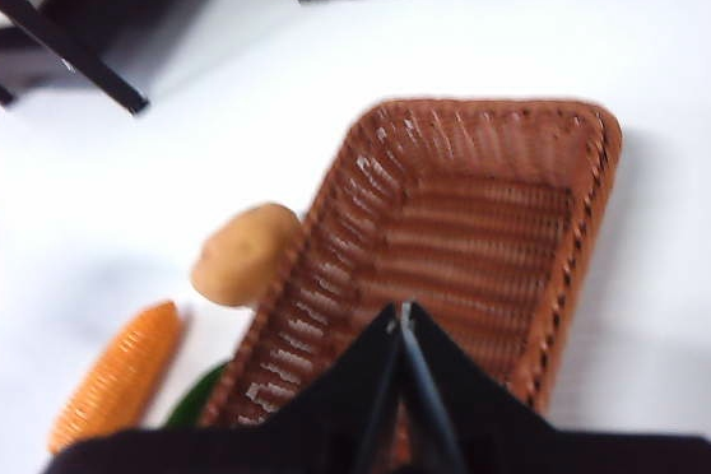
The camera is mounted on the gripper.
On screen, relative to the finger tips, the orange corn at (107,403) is lower.
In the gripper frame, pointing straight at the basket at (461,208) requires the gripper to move down.
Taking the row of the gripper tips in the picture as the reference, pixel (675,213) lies above it.
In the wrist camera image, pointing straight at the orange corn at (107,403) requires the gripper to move down.
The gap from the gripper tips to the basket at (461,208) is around 11in.
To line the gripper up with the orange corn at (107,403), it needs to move 9in left.
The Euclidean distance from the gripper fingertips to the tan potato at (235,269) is 11in.
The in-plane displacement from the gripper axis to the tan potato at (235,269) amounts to 4in left and 4in down.
